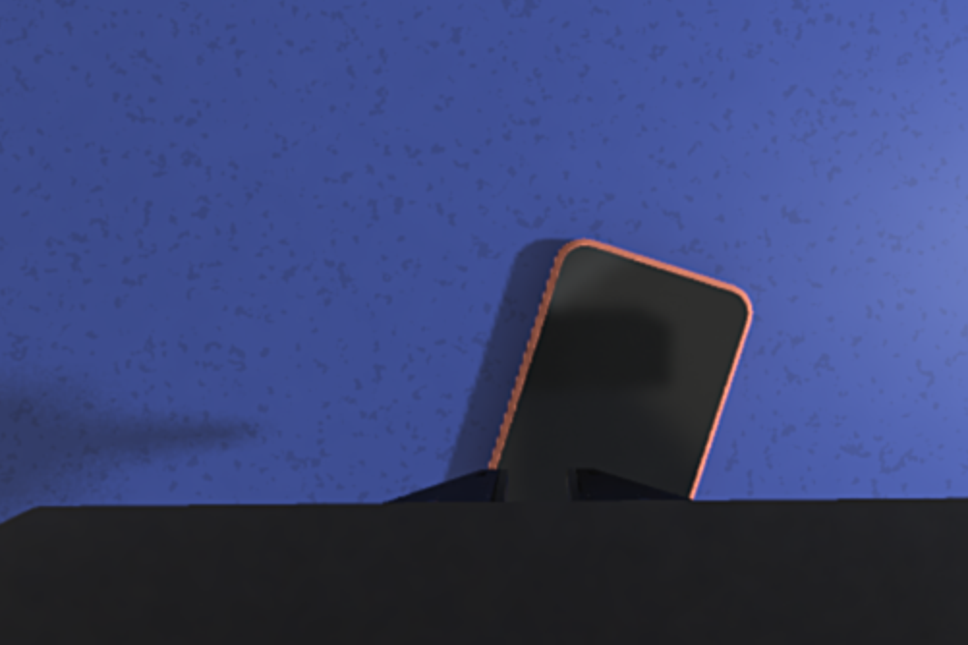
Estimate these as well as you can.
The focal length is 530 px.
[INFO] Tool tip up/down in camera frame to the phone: up
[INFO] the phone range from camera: 17.5 cm
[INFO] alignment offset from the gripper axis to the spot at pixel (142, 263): left by 13.1 cm / up by 5.3 cm
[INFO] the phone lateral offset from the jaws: right by 2.8 cm
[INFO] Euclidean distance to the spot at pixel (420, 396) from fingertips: 6.4 cm
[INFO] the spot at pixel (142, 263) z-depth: 17.6 cm
